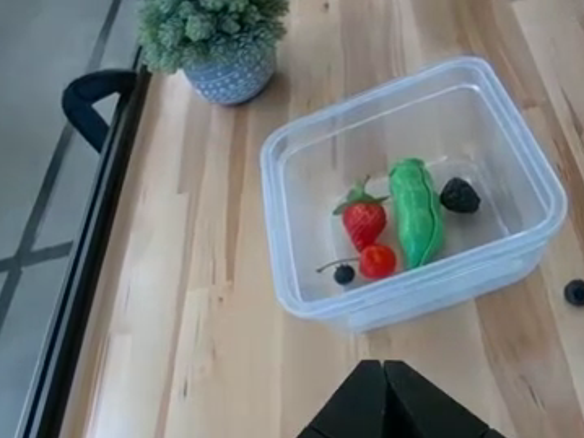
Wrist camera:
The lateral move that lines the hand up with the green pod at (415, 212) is 3.7 centimeters to the right.
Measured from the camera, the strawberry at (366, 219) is 36.6 centimeters away.
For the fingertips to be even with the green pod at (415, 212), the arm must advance 25.2 centimeters.
